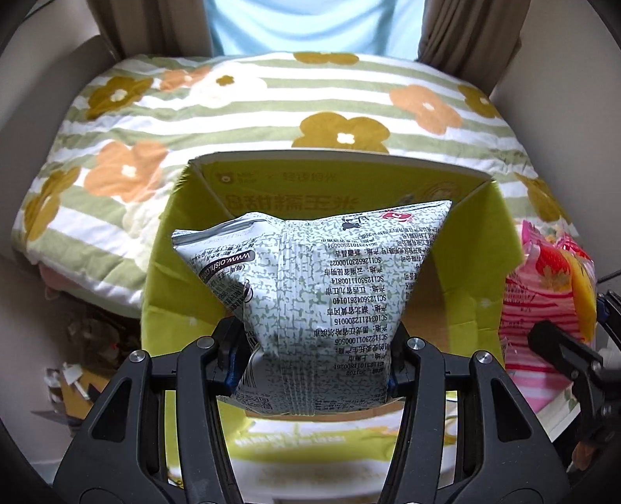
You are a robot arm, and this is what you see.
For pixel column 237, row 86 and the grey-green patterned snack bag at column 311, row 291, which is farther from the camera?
Pixel column 237, row 86.
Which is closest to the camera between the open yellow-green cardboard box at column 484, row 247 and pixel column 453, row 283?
The open yellow-green cardboard box at column 484, row 247.
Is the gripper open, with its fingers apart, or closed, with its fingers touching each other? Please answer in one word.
Open
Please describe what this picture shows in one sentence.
A black gripper holds a patterned bag with printed text above a yellow-green box, with a striped, flower-patterned fabric behind it.
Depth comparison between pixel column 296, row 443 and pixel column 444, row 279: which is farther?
Pixel column 444, row 279.
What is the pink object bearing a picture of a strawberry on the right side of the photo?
It is a plastic package.
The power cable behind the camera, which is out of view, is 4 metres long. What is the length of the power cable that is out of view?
4 metres
